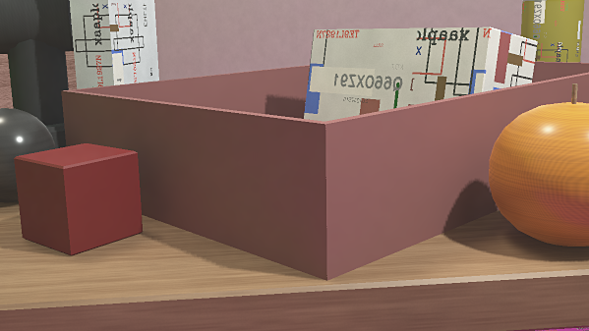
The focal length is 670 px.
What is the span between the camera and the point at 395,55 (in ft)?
1.660

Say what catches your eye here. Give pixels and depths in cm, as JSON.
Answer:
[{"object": "block", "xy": [79, 196], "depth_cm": 35.5}]

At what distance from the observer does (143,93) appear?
52.8 centimetres

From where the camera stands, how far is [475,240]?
0.376 meters

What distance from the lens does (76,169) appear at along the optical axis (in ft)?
1.151

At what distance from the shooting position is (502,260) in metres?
0.345

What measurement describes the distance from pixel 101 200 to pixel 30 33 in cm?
26.6

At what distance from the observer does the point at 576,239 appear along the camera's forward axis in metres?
0.344

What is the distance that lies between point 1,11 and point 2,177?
0.190 metres

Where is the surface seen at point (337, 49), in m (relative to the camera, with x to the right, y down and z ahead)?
(0.035, -0.093, 0.545)

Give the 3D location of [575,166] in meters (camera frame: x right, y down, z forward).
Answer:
(0.132, 0.000, 0.328)

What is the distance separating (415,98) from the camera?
494mm

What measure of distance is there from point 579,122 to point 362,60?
217mm

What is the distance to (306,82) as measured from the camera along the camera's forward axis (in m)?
0.659
